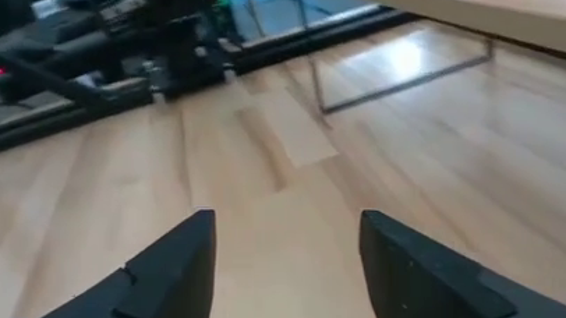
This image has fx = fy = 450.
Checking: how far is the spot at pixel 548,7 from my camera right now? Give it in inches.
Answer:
6.4 inches
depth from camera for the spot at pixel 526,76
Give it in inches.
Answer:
17.8 inches
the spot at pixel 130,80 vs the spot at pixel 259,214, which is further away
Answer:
the spot at pixel 130,80
